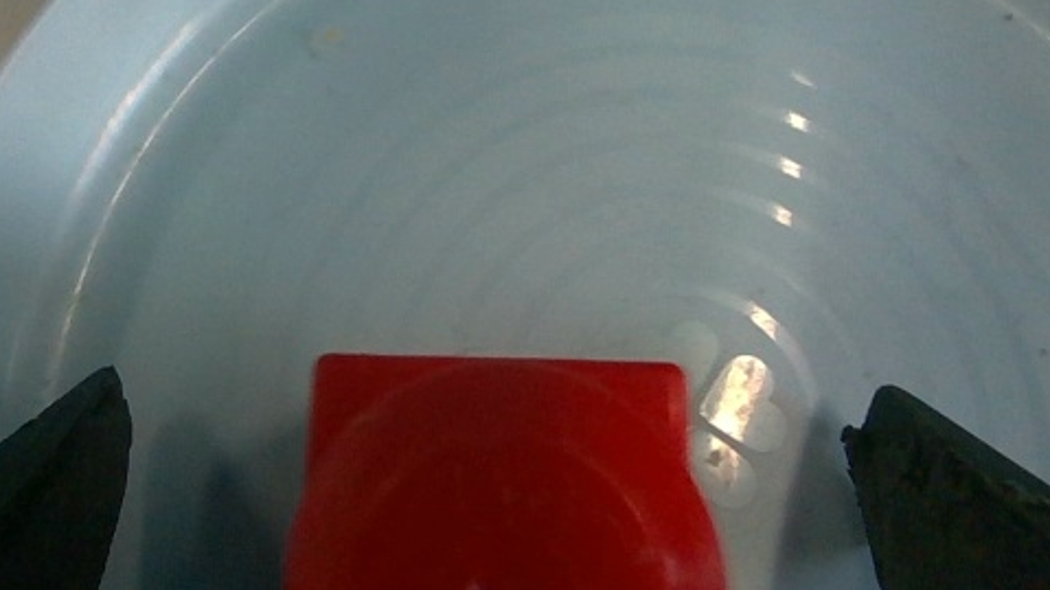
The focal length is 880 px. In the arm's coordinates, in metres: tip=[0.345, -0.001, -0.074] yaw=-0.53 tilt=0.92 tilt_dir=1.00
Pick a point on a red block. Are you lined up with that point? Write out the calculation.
Red block: pixel (505, 534)
Spot straight below the gripper: (491, 403)
Gap right in the picture ≈ -0.003 m
Gap up in the picture ≈ -0.015 m
Picture right, in the arm's axes = (cos(yaw), sin(yaw)) = (cos(-0.53), sin(-0.53)) = (0.863, -0.506)
Picture up, in the arm's axes = (-sin(yaw), cos(yaw)) = (0.506, 0.863)
Move = gap right × picture right + gap up × picture up = -0.003 × (0.863, -0.506) + (-0.015) × (0.506, 0.863) = (-0.010, -0.011) m
Goal = tip + move = (0.345, -0.001) + (-0.010, -0.011) = (0.335, -0.012) m
Distance to move = √((-0.010)² + (-0.011)²) = 0.015 m
Lined up (within 0.02 m)? 0.015 < 0.02, so yes
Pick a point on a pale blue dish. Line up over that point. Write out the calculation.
Pale blue dish: pixel (93, 167)
Spot straight below the gripper: (491, 403)
Gap right in the picture ≈ -0.051 m
Gap up in the picture ≈ 0.030 m
Picture right, in the arm's axes = (cos(yaw), sin(yaw)) = (cos(-0.53), sin(-0.53)) = (0.863, -0.506)
Picture up, in the arm's axes = (-sin(yaw), cos(yaw)) = (0.506, 0.863)
Move = gap right × picture right + gap up × picture up = -0.051 × (0.863, -0.506) + 0.030 × (0.506, 0.863) = (-0.029, 0.052) m
Goal = tip + move = (0.345, -0.001) + (-0.029, 0.052) = (0.316, 0.051) m
Distance to move = √((-0.029)² + 0.052²) = 0.060 m
Already lined up (within 0.02 m)? 0.060 ≥ 0.02, so no
